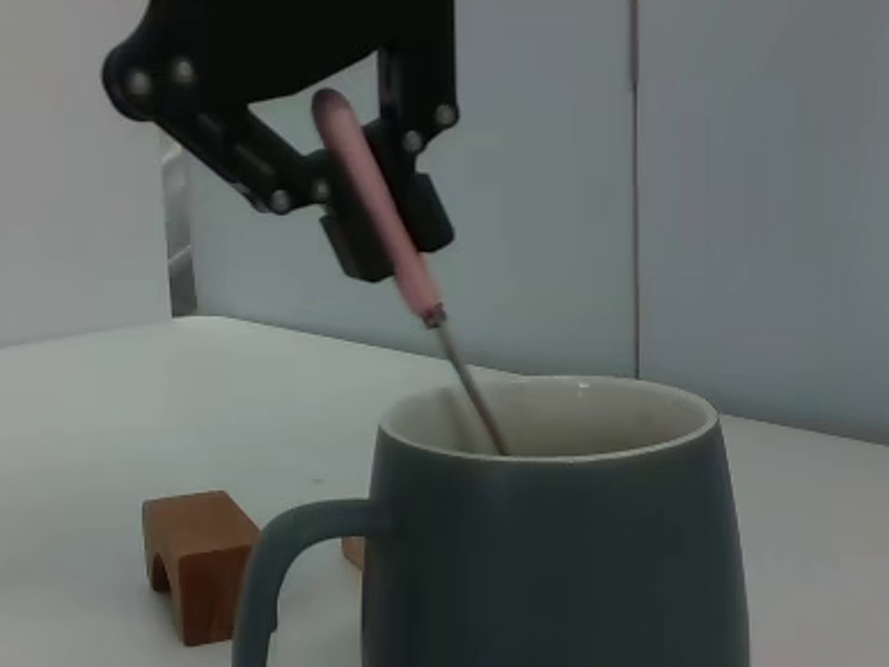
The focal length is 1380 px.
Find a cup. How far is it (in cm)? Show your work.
Location: (555, 599)
Edges: (241, 605), (745, 605)
Size in pixels = 745 - 241 = 504 px
Physical size ≈ 11.4 cm
Distance = focal length * physical size / size in pixels = 1380 * 11.4 / 504 = 31.2 cm
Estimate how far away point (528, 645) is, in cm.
29.8
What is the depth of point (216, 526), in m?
0.438
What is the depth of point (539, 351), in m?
0.758
